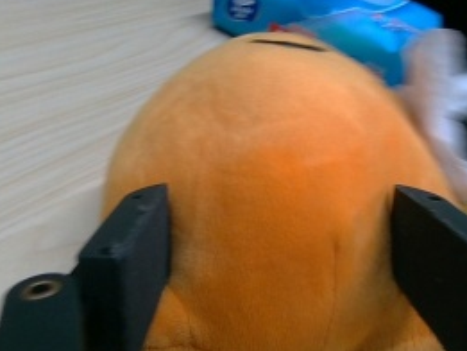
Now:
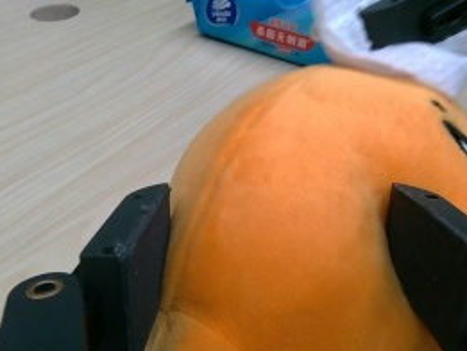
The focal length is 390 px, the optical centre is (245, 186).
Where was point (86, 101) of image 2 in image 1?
[101, 66]
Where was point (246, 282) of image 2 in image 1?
[354, 243]
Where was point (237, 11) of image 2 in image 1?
[258, 10]
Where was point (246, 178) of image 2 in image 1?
[359, 145]
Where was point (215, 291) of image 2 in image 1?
[324, 249]
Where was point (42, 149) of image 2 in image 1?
[55, 105]
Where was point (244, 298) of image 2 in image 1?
[351, 259]
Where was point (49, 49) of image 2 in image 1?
[57, 7]
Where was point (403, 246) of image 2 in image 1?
on the gripper
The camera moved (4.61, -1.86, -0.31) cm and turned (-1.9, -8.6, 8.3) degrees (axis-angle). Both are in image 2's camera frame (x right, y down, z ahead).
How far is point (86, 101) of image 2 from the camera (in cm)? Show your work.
In image 1: (101, 66)
Lens distortion: small
Corrected for the turn = (101, 66) rotated by (1.9, 8.6, -8.3) degrees = (147, 75)
Shift in x = 147 - 86 = 61 px
Pixels from centre = 147 - 245 = -98 px
Depth = (focal length * move right - pixels from centre * move ahead) / shift = (390 * 4.61 - (-98) * (-0.31)) / 61 = (1797.9 - 30.38) / 61 = 1767.52 / 61 = 29.0 cm
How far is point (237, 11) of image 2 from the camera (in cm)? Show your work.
In image 1: (258, 10)
Lens distortion: small
Corrected for the turn = (258, 10) rotated by (1.9, 8.6, -8.3) degrees = (290, -12)
Shift in x = 290 - 237 = 53 px
Pixels from centre = 290 - 245 = 45 px
Depth = (focal length * move right - pixels from centre * move ahead) / shift = (390 * 4.61 - 45 * (-0.31)) / 53 = (1797.9 - (-13.95)) / 53 = 1811.85 / 53 = 34.2 cm
